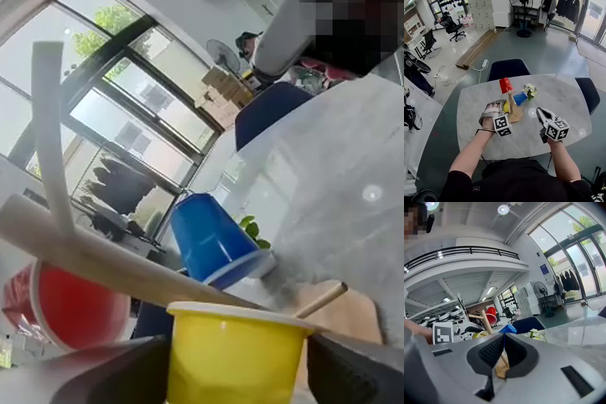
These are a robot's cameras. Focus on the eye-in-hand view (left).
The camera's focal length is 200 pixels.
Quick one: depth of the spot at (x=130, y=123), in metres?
3.332 m
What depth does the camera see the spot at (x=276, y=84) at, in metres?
0.722 m
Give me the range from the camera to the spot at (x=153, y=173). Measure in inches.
135.7 in
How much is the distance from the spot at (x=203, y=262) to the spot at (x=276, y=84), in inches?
33.0 in
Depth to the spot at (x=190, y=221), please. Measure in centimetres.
15.5 cm
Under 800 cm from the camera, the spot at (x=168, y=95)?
Yes
